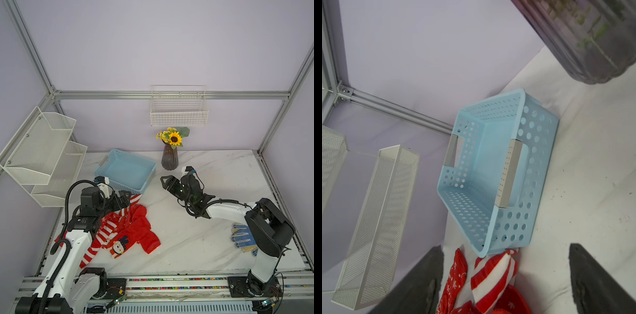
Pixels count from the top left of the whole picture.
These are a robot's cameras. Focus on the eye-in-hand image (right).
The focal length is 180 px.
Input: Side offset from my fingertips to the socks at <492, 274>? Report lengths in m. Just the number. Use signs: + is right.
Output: -0.017
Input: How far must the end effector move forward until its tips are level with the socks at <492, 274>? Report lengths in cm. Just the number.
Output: 7.9
